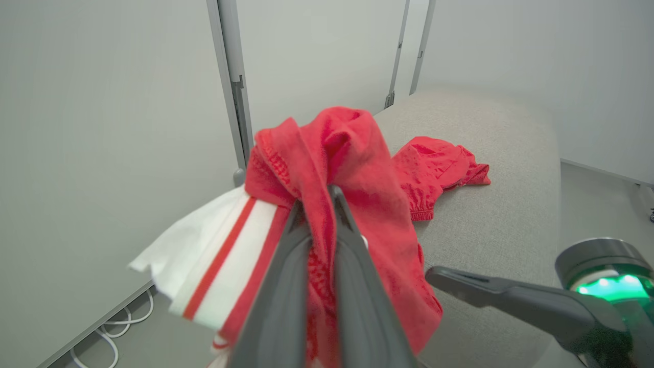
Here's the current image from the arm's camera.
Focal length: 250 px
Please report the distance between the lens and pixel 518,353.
Approximately 0.338 m.
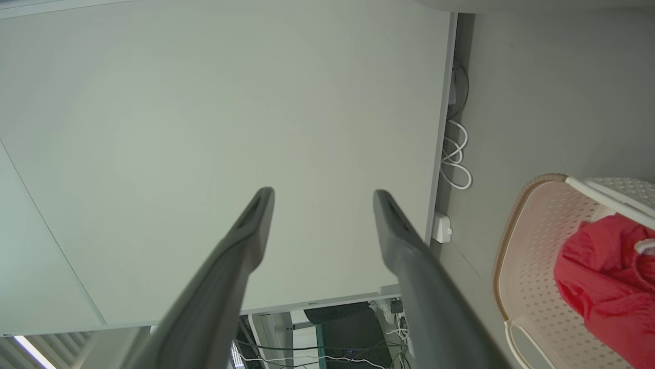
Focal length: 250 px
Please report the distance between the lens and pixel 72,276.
Approximately 0.749 m.
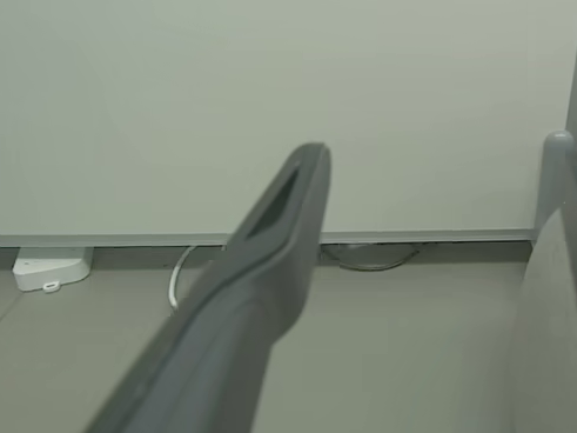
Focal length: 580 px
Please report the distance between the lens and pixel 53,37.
Approximately 0.713 m.
